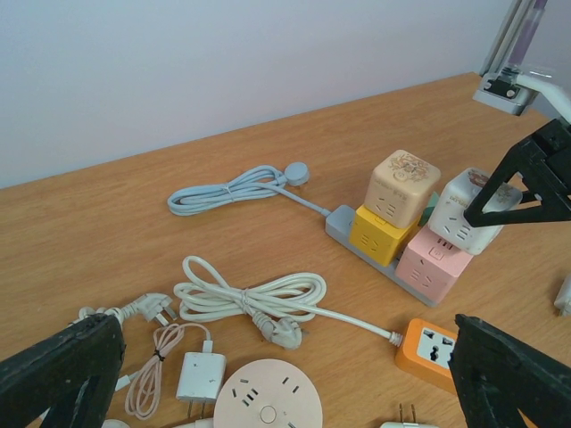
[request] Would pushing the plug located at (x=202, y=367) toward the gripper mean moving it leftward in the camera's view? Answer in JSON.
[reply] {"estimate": "no"}
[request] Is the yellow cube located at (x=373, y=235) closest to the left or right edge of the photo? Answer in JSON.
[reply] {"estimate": "right"}
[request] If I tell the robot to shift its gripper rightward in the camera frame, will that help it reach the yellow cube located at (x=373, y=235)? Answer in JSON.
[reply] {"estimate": "yes"}
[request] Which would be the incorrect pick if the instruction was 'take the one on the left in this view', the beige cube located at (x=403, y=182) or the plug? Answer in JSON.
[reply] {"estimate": "the beige cube"}
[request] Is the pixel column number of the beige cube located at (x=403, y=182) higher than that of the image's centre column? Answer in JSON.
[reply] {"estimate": "yes"}
